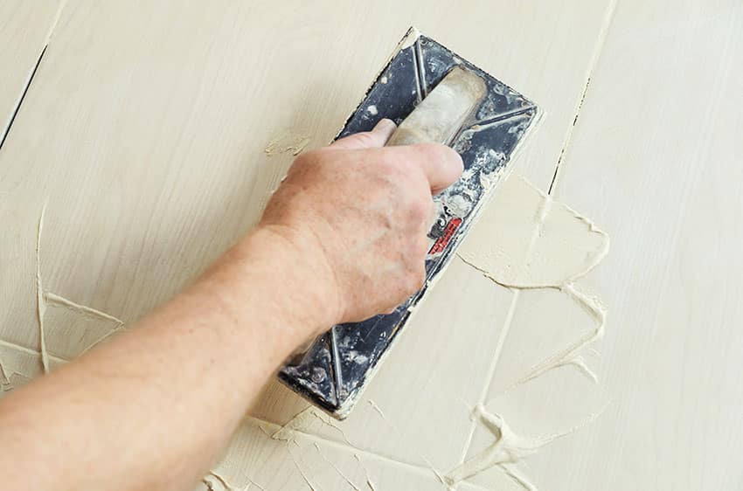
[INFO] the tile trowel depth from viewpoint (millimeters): 805
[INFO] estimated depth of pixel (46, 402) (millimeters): 581
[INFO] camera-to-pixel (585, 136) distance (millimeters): 862
